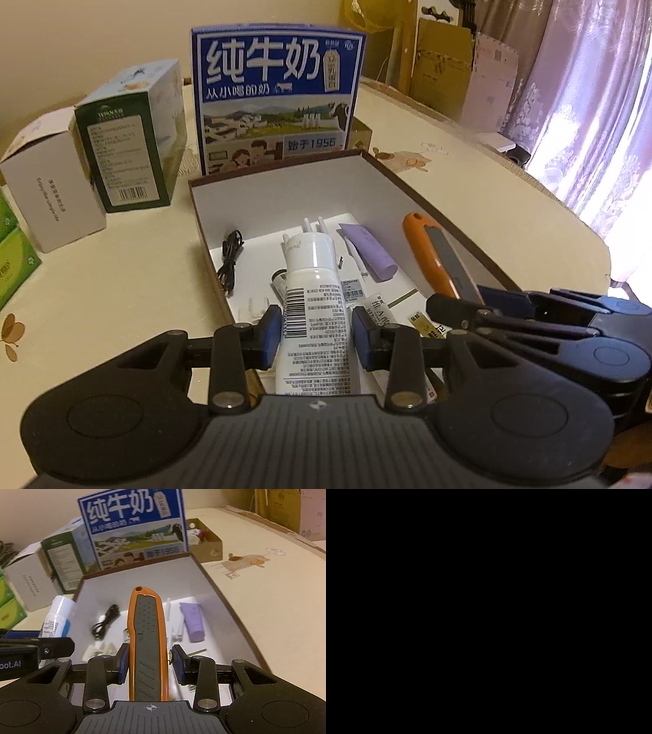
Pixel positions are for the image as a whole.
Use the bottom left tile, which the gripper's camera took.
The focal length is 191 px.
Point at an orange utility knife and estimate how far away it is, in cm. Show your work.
Position in the image: (147, 646)
Edge pixels: (130, 644), (166, 643)
Apparent span = √((166 − 130)² + (644 − 643)²) = 36 px
Real span ≈ 2.6 cm
Depth = focal length × real span ÷ apparent span = 191 × 2.6 ÷ 36 = 13.8 cm
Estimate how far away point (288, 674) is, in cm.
24.3
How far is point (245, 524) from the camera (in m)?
0.813
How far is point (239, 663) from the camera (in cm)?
8.5
